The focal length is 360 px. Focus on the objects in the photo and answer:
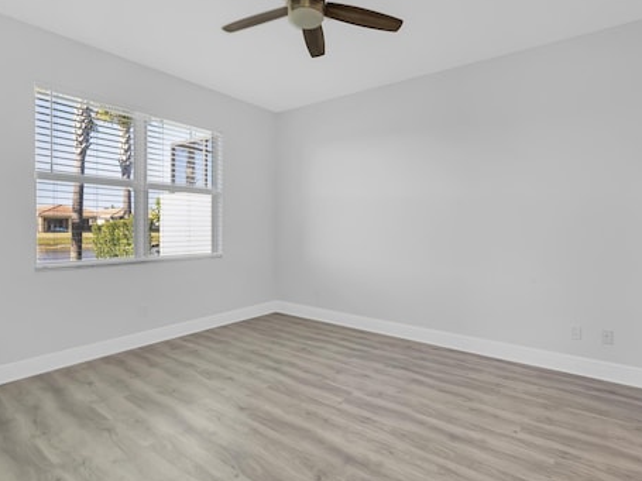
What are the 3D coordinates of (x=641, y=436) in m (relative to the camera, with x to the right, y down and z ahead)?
(1.88, 1.15, 2.11)

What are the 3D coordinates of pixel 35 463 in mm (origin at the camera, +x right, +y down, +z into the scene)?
(-1456, 1136, 1841)

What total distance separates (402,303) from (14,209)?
144 inches

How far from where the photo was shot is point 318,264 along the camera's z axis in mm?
4701

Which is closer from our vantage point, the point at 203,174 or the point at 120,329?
the point at 120,329

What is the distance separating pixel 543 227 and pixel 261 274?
3379 millimetres

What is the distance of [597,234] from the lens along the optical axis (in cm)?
290

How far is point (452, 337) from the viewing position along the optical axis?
3634 millimetres

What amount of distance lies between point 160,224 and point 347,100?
2.65m

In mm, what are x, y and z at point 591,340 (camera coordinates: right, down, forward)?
(2226, 819, 2934)

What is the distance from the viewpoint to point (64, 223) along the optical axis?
10.2ft

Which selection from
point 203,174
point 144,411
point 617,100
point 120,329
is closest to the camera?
point 144,411

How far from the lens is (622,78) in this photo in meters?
2.78

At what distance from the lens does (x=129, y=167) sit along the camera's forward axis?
3527 millimetres

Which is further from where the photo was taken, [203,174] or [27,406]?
[203,174]

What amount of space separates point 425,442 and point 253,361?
1.70m

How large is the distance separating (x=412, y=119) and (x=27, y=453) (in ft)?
13.3

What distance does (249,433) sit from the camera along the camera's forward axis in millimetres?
2122

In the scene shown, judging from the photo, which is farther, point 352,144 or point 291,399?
point 352,144

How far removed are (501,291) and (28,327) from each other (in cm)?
408

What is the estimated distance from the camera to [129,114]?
3495mm

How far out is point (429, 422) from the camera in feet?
7.40

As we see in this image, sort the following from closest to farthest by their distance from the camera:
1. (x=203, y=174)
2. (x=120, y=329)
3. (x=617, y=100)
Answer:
(x=617, y=100) → (x=120, y=329) → (x=203, y=174)
